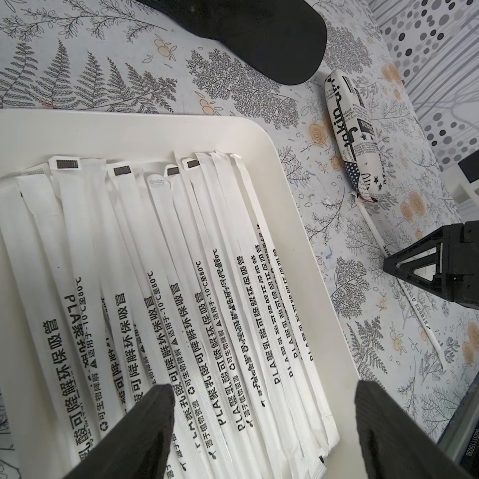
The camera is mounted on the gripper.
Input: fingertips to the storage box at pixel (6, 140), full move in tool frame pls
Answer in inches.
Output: Using the gripper's own axes, the move from the fingertips to the storage box at pixel (6, 140) is 5.1 in to the left, 2.7 in up and 3.3 in forward.
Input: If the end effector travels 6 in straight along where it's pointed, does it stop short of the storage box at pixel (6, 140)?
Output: No
